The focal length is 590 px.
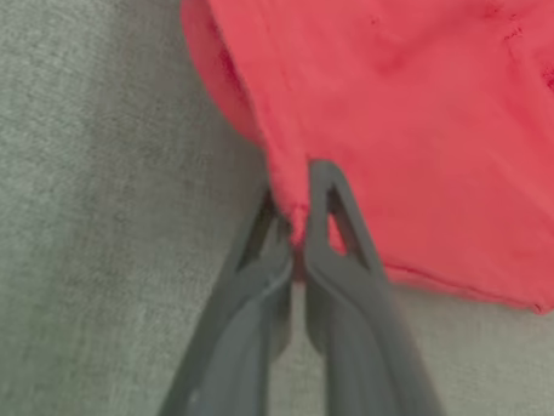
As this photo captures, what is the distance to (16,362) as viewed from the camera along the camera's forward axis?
11.7cm

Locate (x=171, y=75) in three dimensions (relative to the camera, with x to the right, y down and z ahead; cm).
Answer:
(-2.8, -3.6, 16.2)

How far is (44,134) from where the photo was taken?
0.434ft

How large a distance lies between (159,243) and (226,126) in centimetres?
4.2

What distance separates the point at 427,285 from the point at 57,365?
0.427 feet

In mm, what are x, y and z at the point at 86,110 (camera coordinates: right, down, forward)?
(-45, -23, 141)

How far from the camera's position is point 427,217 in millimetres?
211

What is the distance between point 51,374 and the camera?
0.396 ft

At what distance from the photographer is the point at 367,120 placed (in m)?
0.205

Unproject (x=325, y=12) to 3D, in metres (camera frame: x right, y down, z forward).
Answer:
(0.018, -0.070, 0.209)

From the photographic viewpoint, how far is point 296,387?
0.156 meters

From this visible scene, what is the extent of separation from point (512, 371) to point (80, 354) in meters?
0.175

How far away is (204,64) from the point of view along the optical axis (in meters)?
0.169

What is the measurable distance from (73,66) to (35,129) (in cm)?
2.0

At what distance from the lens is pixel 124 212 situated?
140 millimetres

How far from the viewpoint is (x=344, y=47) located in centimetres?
21.0

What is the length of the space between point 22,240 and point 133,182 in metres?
0.030
